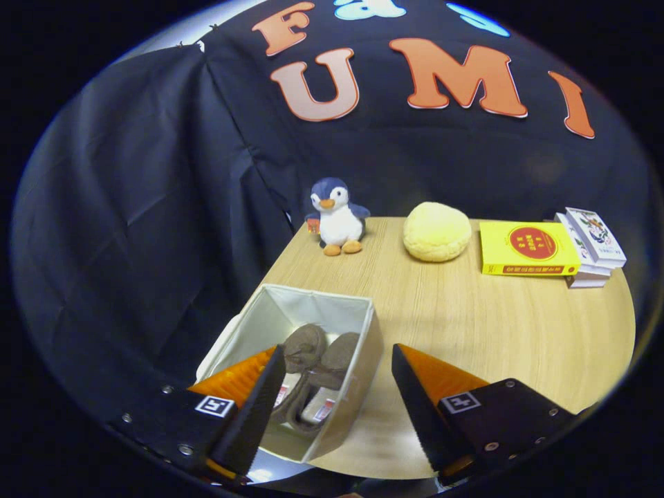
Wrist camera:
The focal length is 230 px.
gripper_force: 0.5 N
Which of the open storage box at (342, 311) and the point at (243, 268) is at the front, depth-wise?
open storage box at (342, 311)
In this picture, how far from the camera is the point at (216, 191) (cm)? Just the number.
83
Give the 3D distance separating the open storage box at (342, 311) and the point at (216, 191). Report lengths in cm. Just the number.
80
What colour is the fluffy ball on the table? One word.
Yellow
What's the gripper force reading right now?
The gripper force reads 0.5 N.
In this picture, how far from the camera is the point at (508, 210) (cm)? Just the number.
57
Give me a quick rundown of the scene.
A fisheye view shows a light wood table with a plush penguin, a fluffy round ball, some books and an open bin holding a pair of shoes. Two gripper fingers come in from the bottom of the frame. Behind the table is a dark cloth with big cut-out letters on it.
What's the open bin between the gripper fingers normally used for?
It's normally used for storing and carrying small items.
